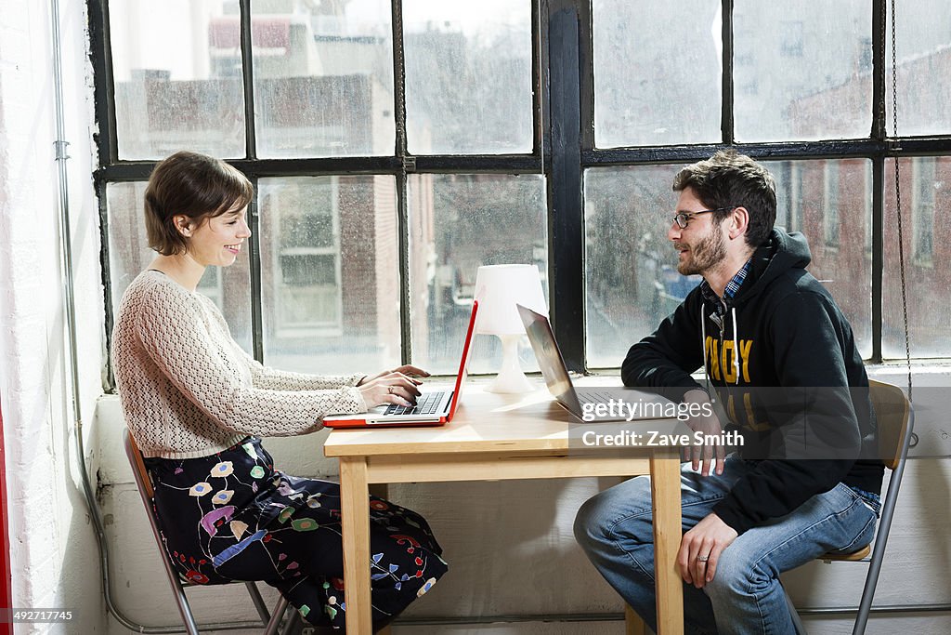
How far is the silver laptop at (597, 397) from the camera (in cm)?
212.9
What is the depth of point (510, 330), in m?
2.40
